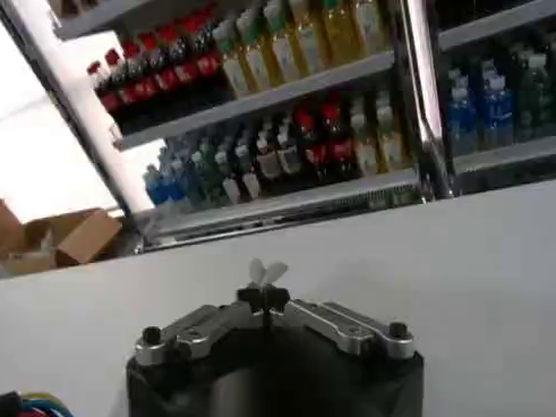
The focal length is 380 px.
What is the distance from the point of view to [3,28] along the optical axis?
1735 millimetres

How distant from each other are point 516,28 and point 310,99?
0.569 metres

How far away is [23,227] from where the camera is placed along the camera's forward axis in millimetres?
2411

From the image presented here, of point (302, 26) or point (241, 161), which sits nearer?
point (302, 26)

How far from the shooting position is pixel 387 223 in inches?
12.05

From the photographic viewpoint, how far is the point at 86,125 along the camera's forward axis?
193.0cm

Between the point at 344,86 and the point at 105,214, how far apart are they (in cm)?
155.6

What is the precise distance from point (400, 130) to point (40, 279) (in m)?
0.933

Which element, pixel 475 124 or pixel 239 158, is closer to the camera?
pixel 475 124

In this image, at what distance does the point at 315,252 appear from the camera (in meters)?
0.308

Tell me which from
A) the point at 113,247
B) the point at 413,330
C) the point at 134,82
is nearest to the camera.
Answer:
the point at 413,330

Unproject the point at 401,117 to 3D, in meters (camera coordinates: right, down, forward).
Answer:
(0.339, -0.251, 1.065)

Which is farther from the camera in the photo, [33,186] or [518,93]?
[33,186]

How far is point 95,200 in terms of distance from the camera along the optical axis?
2261 millimetres

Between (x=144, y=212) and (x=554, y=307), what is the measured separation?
2.193 metres

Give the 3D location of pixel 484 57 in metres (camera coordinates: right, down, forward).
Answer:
(0.563, -0.414, 1.068)

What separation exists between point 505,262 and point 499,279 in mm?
15

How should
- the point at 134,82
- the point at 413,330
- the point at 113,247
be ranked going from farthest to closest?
the point at 113,247, the point at 134,82, the point at 413,330

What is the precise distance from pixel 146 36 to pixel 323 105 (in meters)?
0.577

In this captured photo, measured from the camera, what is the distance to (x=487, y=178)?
99.4 cm

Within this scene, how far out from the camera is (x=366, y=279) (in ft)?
0.874

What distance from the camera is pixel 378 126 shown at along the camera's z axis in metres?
1.050

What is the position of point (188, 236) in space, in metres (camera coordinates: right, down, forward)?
(-0.316, 0.098, 1.299)
